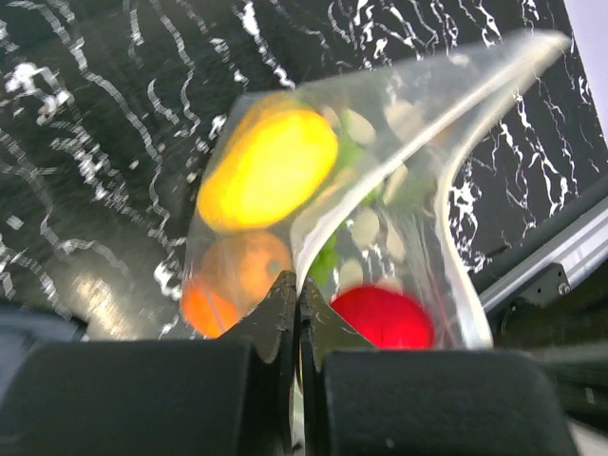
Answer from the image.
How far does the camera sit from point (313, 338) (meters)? 0.083m
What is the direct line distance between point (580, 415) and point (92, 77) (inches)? 15.4in
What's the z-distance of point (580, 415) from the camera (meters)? 0.162m
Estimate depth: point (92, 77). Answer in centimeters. 30.4cm
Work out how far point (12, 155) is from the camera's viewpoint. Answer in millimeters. 291mm
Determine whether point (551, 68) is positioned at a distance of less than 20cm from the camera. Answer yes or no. no
